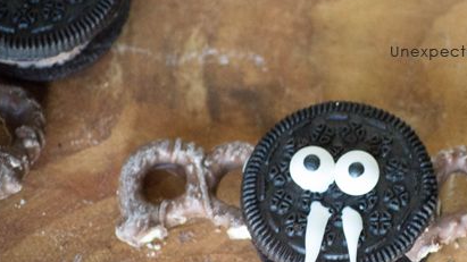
Query: Compute the real length of the pair of candy eyes at [330, 170]. Give it in mm.
Result: 20 millimeters
Query: What depth would a depth sensor at the camera report for the chocolate sandwich cookie at [339, 200] (mm)?
Result: 218 millimeters
Query: What's the camera's distance to the pair of candy eyes at [330, 170] (mm)?
Result: 217 millimeters
